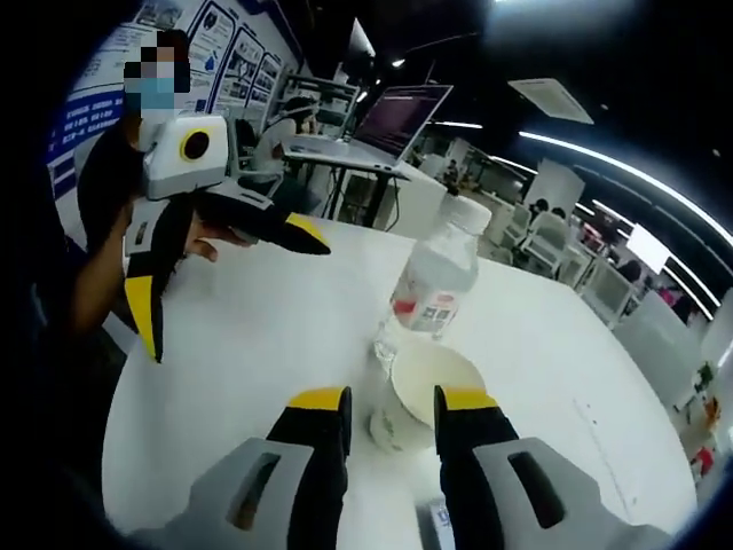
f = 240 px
The range from the camera to point (443, 370) is 0.16 m.
From the viewpoint of this photo, point (525, 138) is 3.82 m away.
Straight-line distance, point (443, 370) to point (574, 337): 0.51 m.
Point (559, 178) and point (574, 337) differ in depth, and the closer of them is point (574, 337).
The range from the camera to point (182, 285) is 0.21 m.
